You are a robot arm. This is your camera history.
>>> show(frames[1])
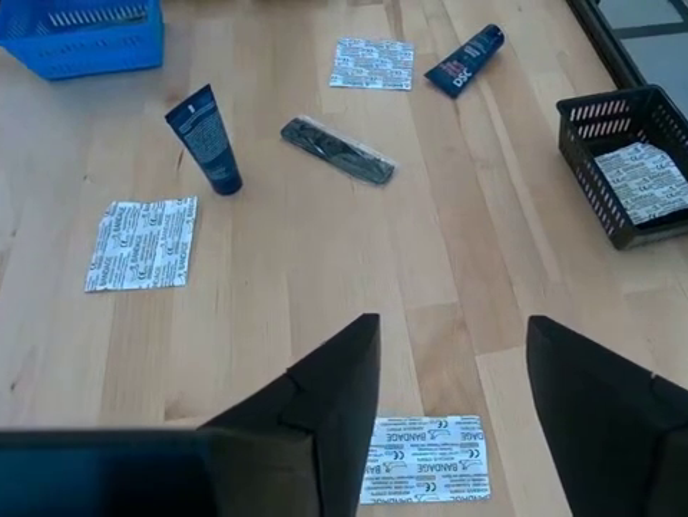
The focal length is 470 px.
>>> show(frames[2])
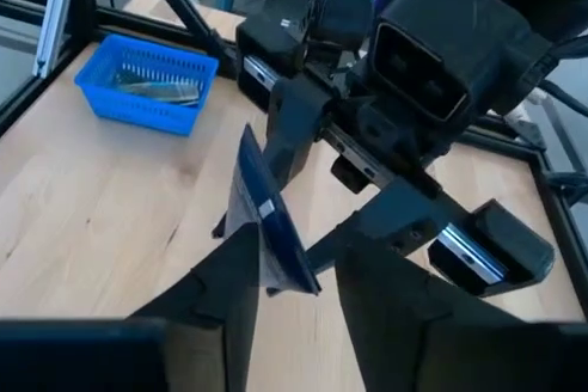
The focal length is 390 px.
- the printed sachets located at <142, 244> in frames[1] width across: 9 centimeters.
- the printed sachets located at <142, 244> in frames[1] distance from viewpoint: 41 centimeters.
